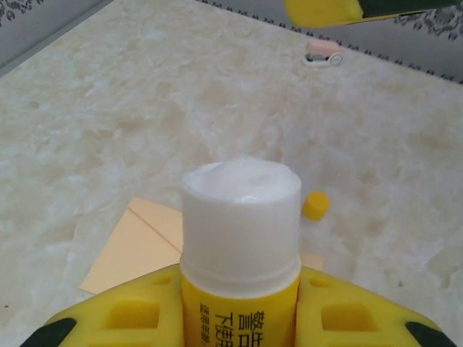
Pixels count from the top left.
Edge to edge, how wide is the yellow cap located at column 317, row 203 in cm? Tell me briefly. About 2.3 cm.
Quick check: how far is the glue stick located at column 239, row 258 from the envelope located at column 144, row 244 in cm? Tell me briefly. Looks like 32.0 cm.
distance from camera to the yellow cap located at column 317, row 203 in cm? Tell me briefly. It's about 37.9 cm away.
